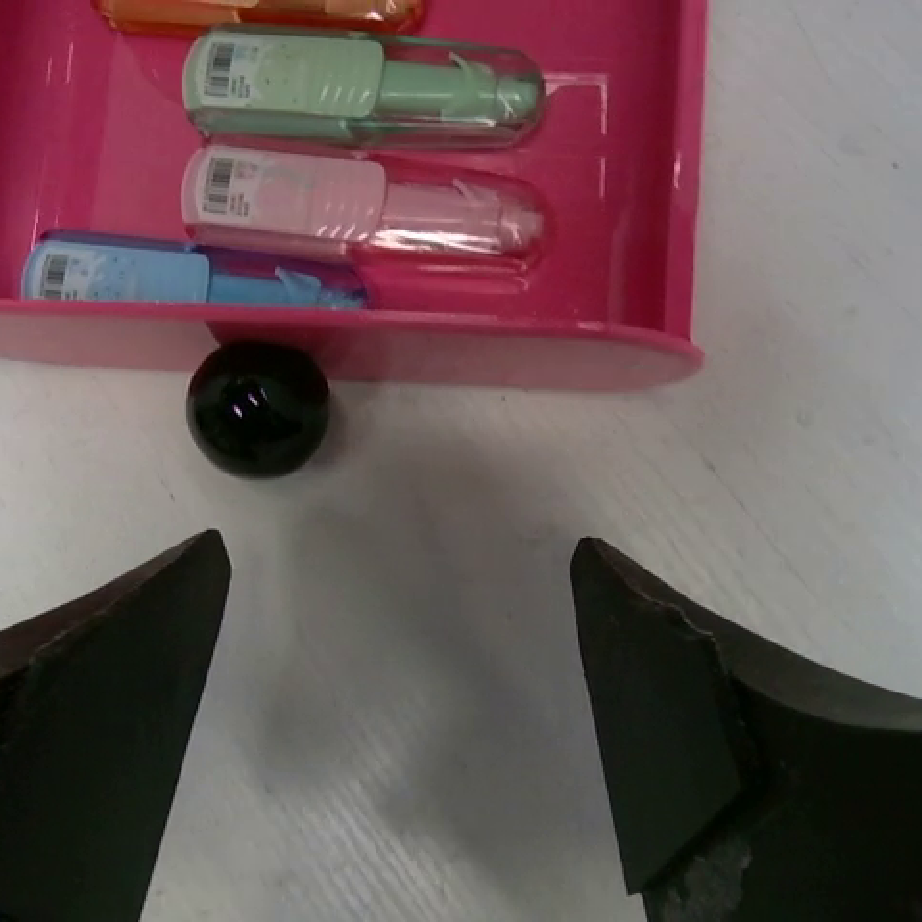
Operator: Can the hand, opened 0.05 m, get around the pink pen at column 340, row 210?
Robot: yes
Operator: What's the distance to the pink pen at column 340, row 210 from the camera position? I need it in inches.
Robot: 6.7 in
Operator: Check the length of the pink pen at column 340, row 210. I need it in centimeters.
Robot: 8.4 cm
